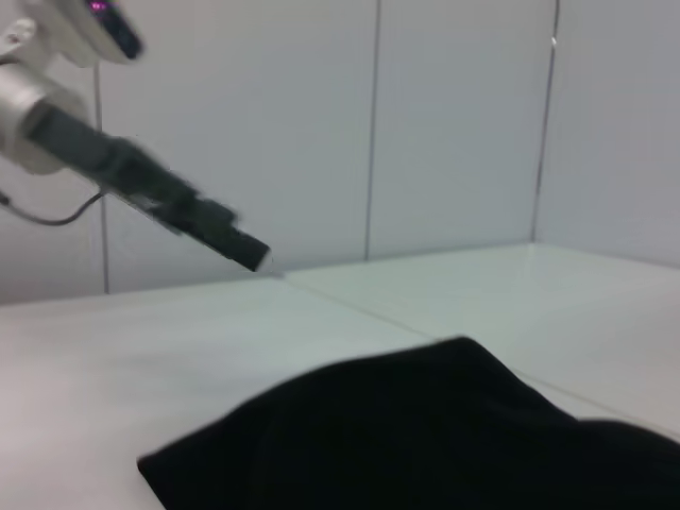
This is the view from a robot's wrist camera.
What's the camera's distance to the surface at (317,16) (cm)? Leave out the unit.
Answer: 91.9
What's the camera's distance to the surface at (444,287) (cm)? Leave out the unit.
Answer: 87.9
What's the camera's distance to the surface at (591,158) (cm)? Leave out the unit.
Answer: 115.0
